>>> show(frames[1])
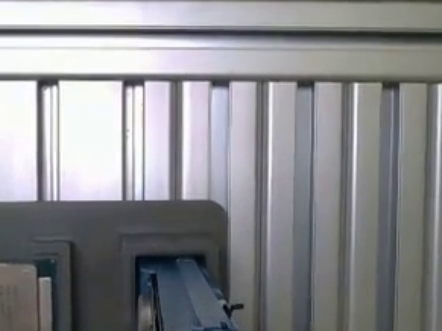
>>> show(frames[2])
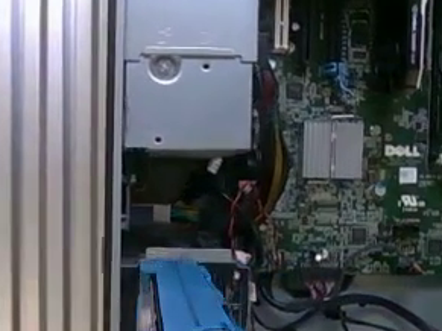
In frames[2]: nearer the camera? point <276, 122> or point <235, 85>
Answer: Pretty sure it's point <235, 85>.
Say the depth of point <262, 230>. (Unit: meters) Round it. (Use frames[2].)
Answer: The camera is 0.44 metres from point <262, 230>.
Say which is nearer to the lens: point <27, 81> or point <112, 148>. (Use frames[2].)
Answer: Point <112, 148> sits closer.
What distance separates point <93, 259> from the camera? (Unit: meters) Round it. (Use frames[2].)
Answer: It's about 0.45 metres away.
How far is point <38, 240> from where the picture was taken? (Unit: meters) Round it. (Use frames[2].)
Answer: The depth is 0.45 metres.
